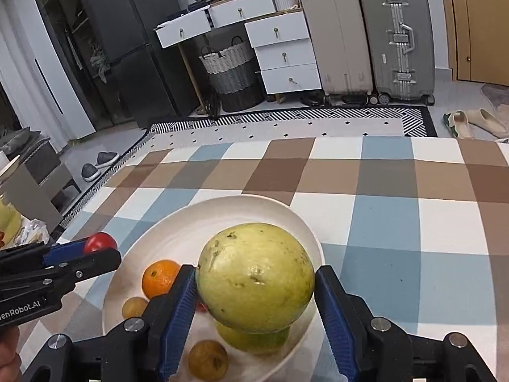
Measured from the camera, the farther of the green-yellow fruit near (254, 272) and the red tomato near (100, 240) is the red tomato.
The distance separating the green-yellow fruit near (254, 272) and the red tomato near (100, 240) is roughly 15 centimetres.
The green-yellow fruit near (254, 272) has a width of 5 centimetres.
